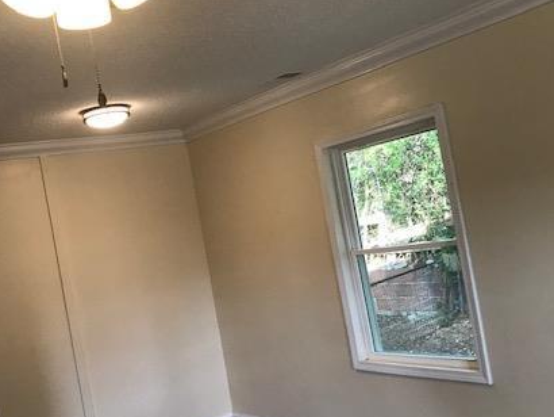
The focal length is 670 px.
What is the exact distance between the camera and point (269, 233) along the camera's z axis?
449 centimetres

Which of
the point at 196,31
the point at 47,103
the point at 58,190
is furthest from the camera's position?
the point at 58,190

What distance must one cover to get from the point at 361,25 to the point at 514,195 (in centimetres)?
104

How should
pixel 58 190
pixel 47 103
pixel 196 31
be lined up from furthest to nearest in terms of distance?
pixel 58 190 > pixel 47 103 > pixel 196 31

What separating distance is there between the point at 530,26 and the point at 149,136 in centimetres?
280

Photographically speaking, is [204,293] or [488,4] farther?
[204,293]

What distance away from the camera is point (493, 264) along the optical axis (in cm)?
324

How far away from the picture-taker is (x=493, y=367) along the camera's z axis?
130 inches

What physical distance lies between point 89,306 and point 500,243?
2770mm

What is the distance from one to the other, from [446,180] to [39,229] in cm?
267

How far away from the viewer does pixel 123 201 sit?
188 inches

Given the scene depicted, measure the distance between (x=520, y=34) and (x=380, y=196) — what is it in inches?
47.2

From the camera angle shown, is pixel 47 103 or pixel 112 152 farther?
pixel 112 152

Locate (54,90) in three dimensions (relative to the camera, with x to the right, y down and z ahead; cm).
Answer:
(-110, -59, 326)

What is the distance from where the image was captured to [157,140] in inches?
195

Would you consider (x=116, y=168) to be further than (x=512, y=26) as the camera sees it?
Yes

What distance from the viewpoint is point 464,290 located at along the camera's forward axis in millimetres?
3495

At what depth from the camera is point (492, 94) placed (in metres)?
3.16

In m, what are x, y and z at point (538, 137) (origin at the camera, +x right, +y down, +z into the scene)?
(1.14, -0.31, 3.02)

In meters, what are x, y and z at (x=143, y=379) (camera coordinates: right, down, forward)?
(-0.97, 1.24, 4.73)

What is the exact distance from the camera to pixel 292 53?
3.37 m

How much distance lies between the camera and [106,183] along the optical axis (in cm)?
472

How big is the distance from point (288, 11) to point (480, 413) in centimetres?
217
